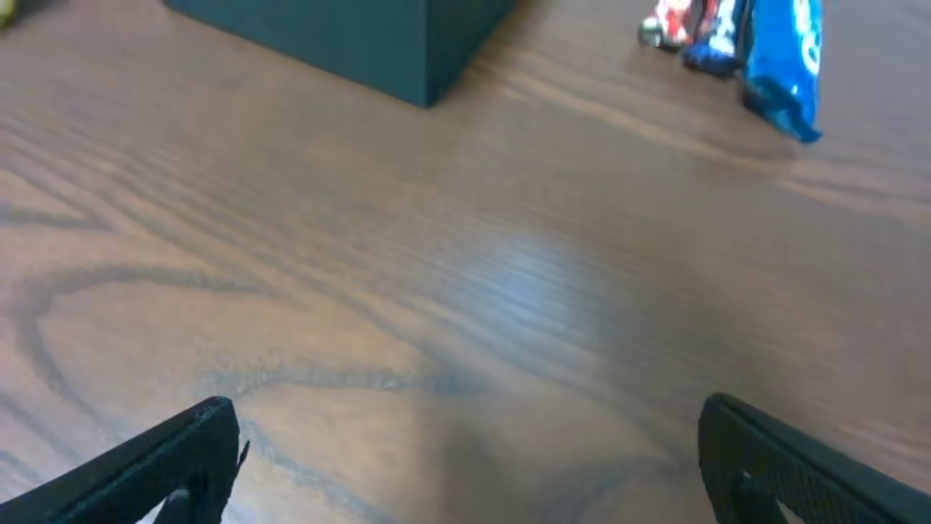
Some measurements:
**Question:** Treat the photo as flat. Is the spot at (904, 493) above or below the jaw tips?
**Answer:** In the photo, the spot at (904, 493) is below the jaw tips.

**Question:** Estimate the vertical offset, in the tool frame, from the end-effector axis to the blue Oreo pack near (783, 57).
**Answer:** You'd move 6.5 cm up.

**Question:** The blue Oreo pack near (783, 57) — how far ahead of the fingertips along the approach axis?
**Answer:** Approximately 23.4 cm.

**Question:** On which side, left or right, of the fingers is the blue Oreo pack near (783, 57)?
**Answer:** I'd say right.

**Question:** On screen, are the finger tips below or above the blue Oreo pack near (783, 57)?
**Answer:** In the frame, the finger tips are below the blue Oreo pack near (783, 57).

